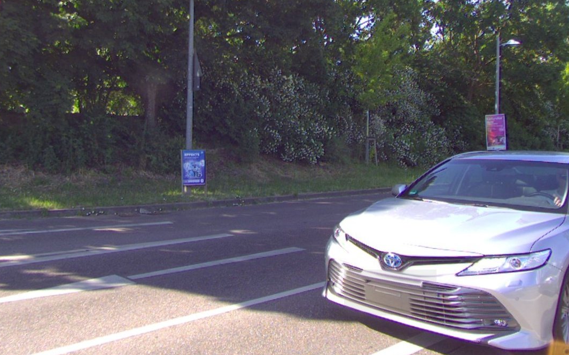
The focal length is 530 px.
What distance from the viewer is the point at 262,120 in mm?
20291

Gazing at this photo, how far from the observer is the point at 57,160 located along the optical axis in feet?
44.3

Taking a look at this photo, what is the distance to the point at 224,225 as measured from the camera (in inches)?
386

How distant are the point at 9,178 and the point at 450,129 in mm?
24247

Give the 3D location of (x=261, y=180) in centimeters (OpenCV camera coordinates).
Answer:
(-78, 9, 1749)

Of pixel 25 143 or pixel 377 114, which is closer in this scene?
pixel 25 143

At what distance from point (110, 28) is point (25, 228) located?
6804 millimetres

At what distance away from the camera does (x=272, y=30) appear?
14.9 meters

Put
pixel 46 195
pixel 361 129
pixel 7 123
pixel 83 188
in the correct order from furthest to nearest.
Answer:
1. pixel 361 129
2. pixel 7 123
3. pixel 83 188
4. pixel 46 195

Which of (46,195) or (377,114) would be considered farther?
(377,114)

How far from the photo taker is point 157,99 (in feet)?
60.7

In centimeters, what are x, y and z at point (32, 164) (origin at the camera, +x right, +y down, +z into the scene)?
(-677, -31, 1351)

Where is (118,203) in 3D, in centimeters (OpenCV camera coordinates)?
(-370, 57, 1149)

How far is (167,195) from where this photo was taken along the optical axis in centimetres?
1272

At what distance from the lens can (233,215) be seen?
1097 cm

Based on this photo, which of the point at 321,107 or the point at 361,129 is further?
the point at 361,129

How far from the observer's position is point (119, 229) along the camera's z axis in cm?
887

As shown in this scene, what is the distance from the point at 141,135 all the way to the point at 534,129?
34230 millimetres

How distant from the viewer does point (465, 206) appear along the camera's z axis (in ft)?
15.9

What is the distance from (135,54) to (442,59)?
74.4 ft

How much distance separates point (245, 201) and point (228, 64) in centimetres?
950

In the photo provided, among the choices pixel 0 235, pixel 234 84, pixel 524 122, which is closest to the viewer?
pixel 0 235

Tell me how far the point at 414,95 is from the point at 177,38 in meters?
16.3
